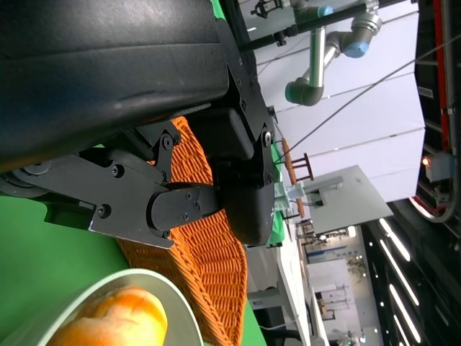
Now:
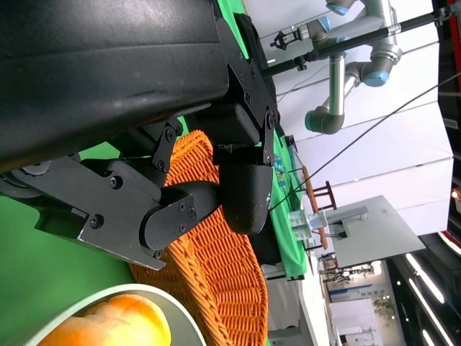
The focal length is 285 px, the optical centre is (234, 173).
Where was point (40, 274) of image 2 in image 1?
[42, 260]
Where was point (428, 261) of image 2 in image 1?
[398, 223]
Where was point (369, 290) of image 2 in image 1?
[344, 251]
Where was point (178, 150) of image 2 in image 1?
hidden
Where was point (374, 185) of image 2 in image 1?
[351, 155]
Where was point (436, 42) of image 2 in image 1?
[416, 11]
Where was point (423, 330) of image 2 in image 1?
[390, 285]
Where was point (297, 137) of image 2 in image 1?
[277, 107]
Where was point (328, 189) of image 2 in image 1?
[305, 161]
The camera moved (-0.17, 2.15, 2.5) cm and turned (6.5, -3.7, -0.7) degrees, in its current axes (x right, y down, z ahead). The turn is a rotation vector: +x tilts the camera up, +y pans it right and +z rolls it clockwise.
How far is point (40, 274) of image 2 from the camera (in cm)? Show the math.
Match in image 1: (42, 260)
Lens distortion: small
Corrected for the turn = (42, 260) rotated by (-6.5, 3.7, 0.7) degrees = (59, 290)
Shift in x = 59 - 40 = 19 px
Pixels from centre = 59 - 234 = -175 px
Depth = (focal length · move right - pixels from centre · move ahead) / shift = (285 · (-0.17) - (-175) · 2.5) / 19 = (-48.45 - (-437.5)) / 19 = 389.05 / 19 = 20.5 cm
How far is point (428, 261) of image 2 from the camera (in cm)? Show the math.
Match in image 1: (398, 223)
Lens distortion: small
Corrected for the turn = (398, 223) rotated by (-6.5, 3.7, 0.7) degrees = (428, 262)
Shift in y = 262 - 261 = 1 px, too small to triangulate
Estimated depth ≈ 440.6 cm
